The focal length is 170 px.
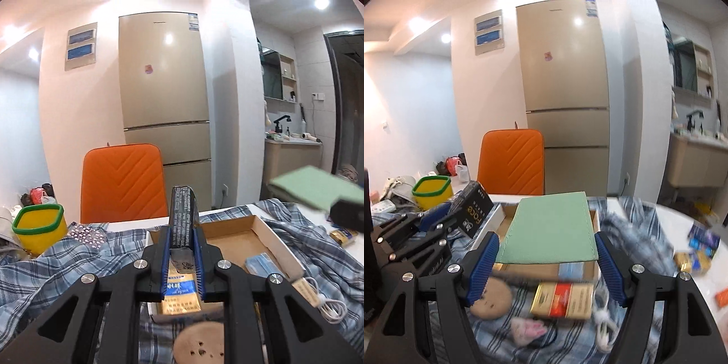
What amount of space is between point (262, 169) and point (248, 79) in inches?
28.13

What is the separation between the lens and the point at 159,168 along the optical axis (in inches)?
23.35

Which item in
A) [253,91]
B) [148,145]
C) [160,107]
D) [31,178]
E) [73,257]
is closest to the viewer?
[73,257]

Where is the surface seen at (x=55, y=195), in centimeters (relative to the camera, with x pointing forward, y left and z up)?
(143.6, 131.8, -12.6)

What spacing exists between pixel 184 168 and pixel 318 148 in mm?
1451

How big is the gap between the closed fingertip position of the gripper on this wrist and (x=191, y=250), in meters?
0.024

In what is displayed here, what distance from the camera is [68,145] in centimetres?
131.5

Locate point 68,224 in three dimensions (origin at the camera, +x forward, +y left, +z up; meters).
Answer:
(1.566, 1.263, -0.466)

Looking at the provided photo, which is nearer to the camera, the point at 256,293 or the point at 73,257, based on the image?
the point at 256,293

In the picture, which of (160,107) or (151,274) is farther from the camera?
(160,107)

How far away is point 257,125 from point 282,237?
106.2cm

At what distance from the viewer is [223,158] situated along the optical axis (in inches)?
57.64

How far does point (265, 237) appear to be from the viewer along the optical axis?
1.025 ft

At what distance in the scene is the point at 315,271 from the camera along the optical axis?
0.699ft

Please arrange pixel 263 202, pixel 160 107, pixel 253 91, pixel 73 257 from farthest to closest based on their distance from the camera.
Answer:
pixel 253 91, pixel 160 107, pixel 263 202, pixel 73 257

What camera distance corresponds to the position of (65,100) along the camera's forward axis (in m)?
1.169

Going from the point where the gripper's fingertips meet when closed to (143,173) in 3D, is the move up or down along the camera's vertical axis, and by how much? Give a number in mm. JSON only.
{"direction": "up", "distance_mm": 68}

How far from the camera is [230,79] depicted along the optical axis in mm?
1097

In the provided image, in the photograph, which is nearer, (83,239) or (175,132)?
(83,239)

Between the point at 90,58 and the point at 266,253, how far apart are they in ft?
5.859

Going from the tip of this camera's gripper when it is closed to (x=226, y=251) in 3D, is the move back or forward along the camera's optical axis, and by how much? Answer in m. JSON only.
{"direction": "forward", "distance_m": 0.184}

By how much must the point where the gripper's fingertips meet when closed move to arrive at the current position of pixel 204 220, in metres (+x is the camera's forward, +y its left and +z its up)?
(0.295, -0.061, -0.058)

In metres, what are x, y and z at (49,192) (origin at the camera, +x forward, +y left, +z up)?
(2.099, 2.060, -0.152)

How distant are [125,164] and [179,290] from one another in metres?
0.496

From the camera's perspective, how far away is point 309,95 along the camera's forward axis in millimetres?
1437

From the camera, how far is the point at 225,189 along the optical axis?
1.515 meters

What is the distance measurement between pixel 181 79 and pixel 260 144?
74.9cm
